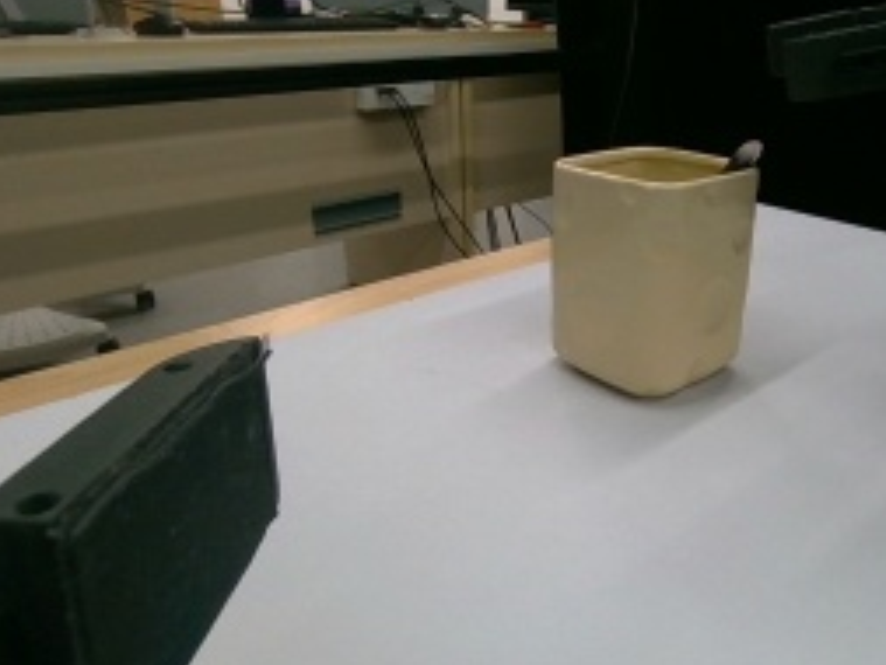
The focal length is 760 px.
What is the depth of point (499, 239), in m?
1.937
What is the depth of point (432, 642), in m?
0.236
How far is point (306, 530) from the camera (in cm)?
28.6
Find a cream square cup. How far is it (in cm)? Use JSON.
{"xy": [656, 211], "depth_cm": 33.4}
